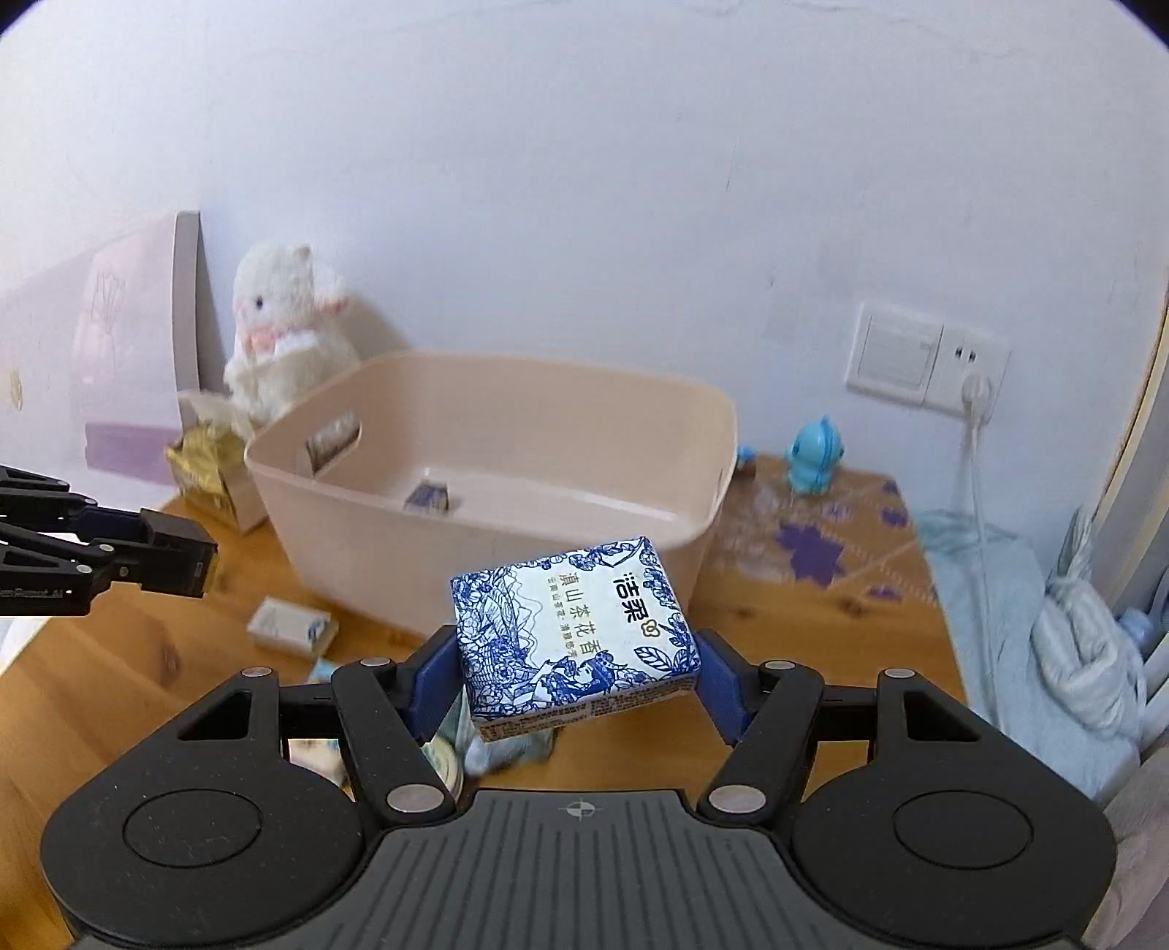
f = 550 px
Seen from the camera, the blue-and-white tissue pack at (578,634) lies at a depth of 0.13 m.
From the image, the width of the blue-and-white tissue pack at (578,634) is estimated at 0.06 m.
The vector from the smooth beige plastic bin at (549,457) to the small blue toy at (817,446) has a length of 0.24 m.
